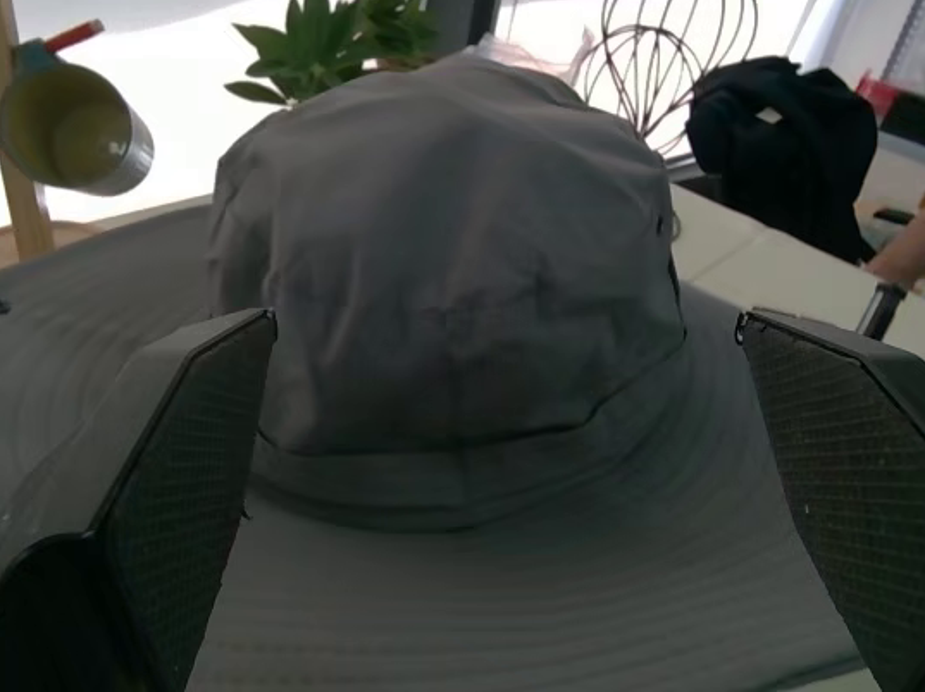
estimated width of the mug (mm): 106
